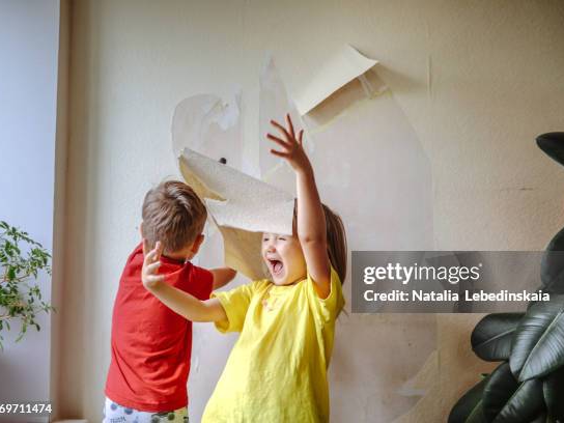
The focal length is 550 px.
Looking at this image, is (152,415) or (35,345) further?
(35,345)

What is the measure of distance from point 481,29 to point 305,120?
658 mm

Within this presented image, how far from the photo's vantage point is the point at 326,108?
180 centimetres

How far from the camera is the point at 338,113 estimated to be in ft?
5.91

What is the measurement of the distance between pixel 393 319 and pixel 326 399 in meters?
0.47

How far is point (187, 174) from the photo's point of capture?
1.47 meters

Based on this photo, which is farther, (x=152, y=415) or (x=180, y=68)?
(x=180, y=68)

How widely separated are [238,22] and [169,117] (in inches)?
15.7

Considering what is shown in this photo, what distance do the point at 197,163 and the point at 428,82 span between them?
84cm

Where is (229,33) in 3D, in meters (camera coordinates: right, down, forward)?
(-0.18, -0.60, 1.86)

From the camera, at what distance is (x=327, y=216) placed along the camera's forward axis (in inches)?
59.8

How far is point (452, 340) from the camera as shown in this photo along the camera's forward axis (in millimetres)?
1728

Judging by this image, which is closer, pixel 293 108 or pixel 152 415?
pixel 152 415

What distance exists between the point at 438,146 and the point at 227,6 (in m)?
0.85

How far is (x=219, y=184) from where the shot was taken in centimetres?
145

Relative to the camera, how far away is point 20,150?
5.98ft

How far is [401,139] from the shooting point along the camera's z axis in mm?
1785

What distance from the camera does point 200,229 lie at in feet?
5.07

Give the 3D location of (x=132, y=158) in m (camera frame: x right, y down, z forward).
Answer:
(-0.50, -0.18, 1.85)

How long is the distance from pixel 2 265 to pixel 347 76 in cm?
126

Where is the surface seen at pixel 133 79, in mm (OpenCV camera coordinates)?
(-505, -449, 1876)
